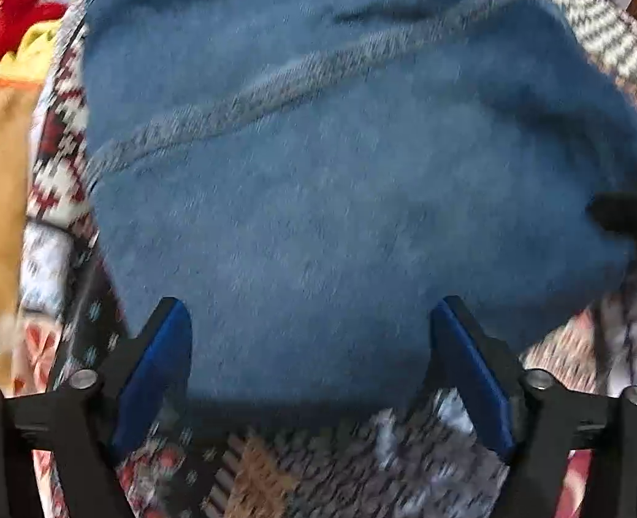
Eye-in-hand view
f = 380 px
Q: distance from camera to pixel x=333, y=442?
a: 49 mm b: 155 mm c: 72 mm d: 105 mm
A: b
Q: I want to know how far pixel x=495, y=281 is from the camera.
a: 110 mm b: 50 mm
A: a
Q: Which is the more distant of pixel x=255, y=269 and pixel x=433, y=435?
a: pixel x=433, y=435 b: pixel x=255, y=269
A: a
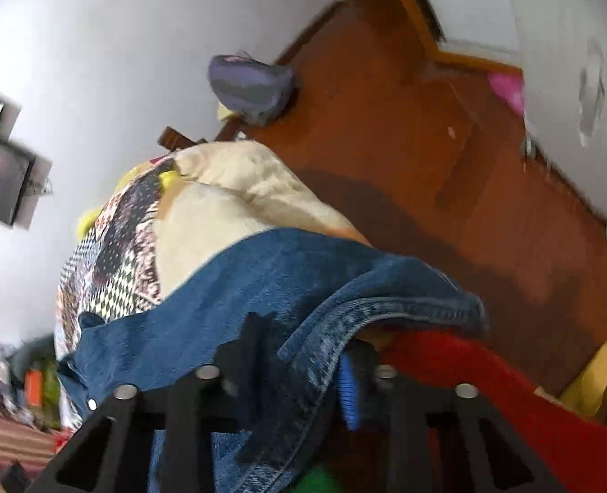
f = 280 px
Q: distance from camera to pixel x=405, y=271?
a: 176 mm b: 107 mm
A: b
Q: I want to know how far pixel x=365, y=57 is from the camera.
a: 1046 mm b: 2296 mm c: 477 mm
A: a
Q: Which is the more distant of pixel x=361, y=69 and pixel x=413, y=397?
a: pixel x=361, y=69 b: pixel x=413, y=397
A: a
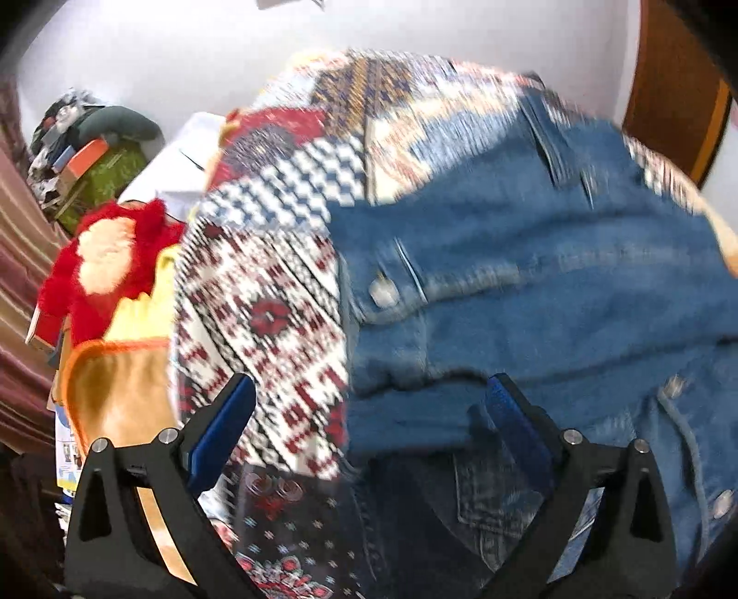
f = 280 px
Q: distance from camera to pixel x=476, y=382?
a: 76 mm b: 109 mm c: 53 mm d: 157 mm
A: d
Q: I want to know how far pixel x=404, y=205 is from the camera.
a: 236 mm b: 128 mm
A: a
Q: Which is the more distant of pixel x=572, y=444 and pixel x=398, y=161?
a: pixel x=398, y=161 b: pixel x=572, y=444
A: a
